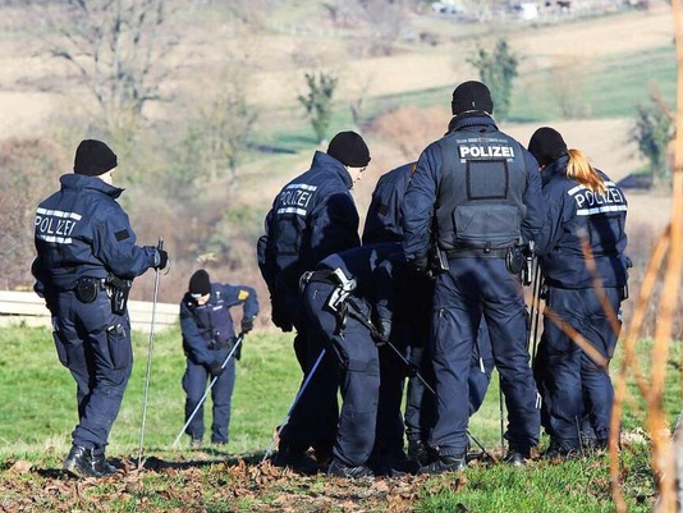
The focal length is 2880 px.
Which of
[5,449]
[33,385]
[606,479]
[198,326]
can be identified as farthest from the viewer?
[33,385]

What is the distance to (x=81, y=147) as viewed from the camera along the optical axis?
18403mm

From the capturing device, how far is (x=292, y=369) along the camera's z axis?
1827 inches

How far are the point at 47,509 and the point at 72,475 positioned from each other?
2339 millimetres

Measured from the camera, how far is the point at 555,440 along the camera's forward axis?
1848cm

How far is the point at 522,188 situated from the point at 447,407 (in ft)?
4.43

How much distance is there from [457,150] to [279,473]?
250 cm

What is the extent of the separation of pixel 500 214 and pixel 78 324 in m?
3.18

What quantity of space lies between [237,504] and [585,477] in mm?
1985

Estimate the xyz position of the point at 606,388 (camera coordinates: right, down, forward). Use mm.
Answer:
(1777, 882, 19256)

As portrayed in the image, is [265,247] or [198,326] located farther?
[198,326]

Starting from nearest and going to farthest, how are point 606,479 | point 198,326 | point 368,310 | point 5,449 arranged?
point 606,479
point 368,310
point 5,449
point 198,326

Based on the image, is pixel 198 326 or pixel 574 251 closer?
pixel 574 251

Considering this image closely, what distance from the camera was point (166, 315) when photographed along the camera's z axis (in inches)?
2019

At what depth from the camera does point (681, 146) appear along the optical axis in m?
6.64

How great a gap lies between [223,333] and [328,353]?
1393cm

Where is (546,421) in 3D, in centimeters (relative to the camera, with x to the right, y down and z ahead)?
(136, 109, 1907)

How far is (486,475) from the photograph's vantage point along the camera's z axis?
50.9 ft

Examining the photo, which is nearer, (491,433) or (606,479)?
(606,479)

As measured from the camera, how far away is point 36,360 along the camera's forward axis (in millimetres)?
45433

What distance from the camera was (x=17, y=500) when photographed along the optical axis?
16.1 m

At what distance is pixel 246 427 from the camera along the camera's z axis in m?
38.5

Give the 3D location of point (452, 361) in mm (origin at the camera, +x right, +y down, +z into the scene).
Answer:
(639, 606, 16624)
